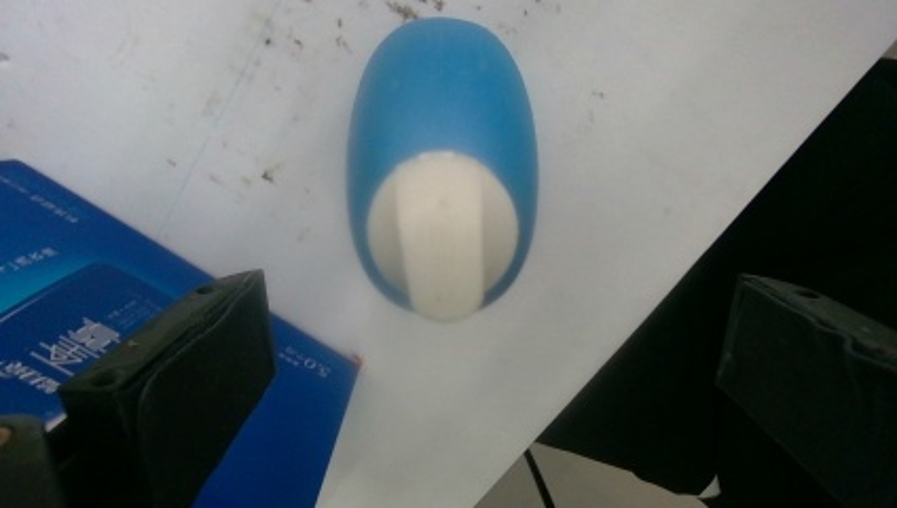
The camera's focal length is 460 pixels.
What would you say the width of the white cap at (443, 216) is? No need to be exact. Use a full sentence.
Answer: From the image, the width of the white cap at (443, 216) is estimated at 3 cm.
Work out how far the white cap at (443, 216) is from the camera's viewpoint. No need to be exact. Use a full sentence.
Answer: The white cap at (443, 216) is at a depth of 9 cm.
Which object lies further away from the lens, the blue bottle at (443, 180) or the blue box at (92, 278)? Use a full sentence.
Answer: Comparing the blue bottle at (443, 180) with the blue box at (92, 278), the object at greater depth is the blue box.
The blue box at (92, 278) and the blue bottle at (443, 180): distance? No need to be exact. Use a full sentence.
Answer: The estimated distance from the blue bottle at (443, 180) to the blue box at (92, 278) is 23 cm.
